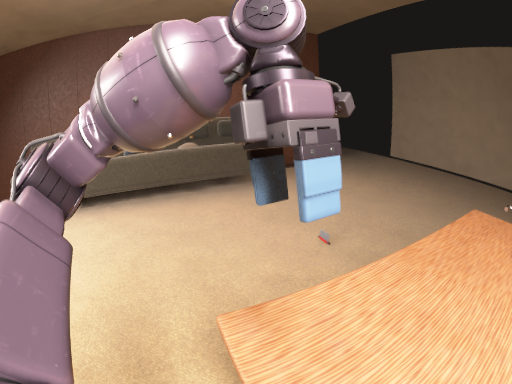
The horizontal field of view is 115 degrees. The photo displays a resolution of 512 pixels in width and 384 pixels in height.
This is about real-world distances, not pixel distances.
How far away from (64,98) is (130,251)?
330.8 centimetres

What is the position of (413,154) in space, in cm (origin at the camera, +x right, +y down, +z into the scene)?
(426.0, -101.4, 595.0)

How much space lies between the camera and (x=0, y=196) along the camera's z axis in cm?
322.7

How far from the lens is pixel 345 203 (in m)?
3.28

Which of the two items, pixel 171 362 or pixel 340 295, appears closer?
pixel 340 295

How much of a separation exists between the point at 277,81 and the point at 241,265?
6.452ft

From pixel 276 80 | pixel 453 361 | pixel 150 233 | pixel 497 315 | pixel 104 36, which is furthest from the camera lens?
pixel 104 36

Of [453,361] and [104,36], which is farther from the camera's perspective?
[104,36]

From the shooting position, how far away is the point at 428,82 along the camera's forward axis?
16.382 feet

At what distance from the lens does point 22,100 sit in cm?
303.0

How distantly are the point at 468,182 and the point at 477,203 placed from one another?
147.5cm

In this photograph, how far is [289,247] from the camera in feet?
7.48

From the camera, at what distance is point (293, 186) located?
13.429 feet

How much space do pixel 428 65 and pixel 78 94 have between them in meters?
7.71

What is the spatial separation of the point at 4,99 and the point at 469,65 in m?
9.54

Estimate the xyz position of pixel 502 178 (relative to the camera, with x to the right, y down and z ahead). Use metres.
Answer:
(5.243, -0.287, 3.619)

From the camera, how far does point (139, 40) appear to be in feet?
0.62

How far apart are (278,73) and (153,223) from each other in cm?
297.1

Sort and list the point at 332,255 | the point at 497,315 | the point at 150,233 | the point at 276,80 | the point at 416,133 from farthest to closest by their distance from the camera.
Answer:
1. the point at 416,133
2. the point at 150,233
3. the point at 332,255
4. the point at 497,315
5. the point at 276,80

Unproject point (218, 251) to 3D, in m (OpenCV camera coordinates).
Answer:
(-0.340, 0.539, 2.252)

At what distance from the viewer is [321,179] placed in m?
0.20

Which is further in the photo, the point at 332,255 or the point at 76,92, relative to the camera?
the point at 76,92

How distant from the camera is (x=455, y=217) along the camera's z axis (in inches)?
101.83
